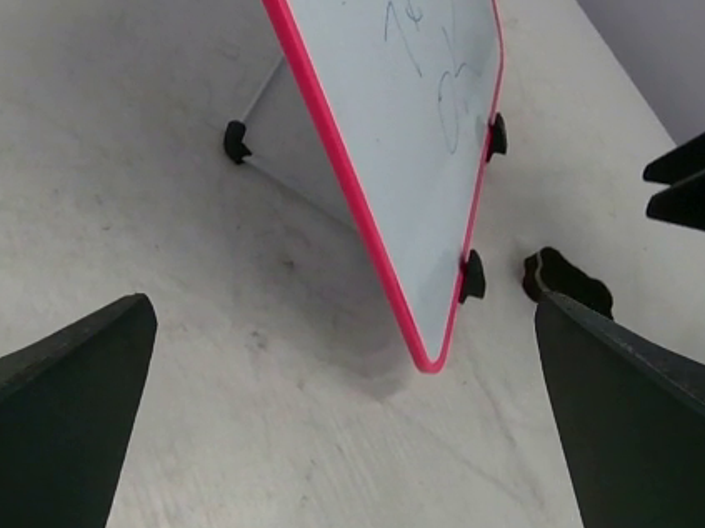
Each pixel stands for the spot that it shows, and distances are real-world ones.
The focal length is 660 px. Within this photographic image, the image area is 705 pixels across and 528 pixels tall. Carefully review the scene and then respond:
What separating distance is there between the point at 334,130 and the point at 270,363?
0.125m

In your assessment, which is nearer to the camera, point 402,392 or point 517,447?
point 402,392

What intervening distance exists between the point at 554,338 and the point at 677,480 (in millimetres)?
54

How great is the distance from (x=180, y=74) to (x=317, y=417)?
207 mm

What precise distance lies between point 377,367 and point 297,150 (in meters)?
0.139

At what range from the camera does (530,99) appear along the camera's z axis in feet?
2.021

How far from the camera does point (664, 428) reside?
9.1cm

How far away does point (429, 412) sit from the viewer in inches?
13.84

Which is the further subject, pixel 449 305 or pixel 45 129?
pixel 449 305

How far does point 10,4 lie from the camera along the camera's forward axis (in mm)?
328

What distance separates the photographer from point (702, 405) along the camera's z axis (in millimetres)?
84

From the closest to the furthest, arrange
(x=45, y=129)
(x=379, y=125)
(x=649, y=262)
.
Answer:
(x=379, y=125), (x=45, y=129), (x=649, y=262)

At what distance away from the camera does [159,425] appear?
268mm

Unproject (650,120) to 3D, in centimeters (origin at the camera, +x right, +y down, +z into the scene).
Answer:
(36.0, -17.3, 77.9)

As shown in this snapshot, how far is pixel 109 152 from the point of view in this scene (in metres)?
0.319

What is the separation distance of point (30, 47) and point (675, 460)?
34.0 centimetres

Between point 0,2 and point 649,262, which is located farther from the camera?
point 649,262

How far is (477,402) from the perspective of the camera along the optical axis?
1.230 ft

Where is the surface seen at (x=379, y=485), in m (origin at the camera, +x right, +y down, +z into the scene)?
(0.012, 0.104, 0.312)

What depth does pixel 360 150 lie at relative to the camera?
25.8cm

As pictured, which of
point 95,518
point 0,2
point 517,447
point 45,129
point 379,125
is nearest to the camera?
point 95,518

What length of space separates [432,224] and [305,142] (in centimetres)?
11.0

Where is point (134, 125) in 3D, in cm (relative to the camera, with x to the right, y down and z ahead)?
(-11.3, -7.2, 33.4)
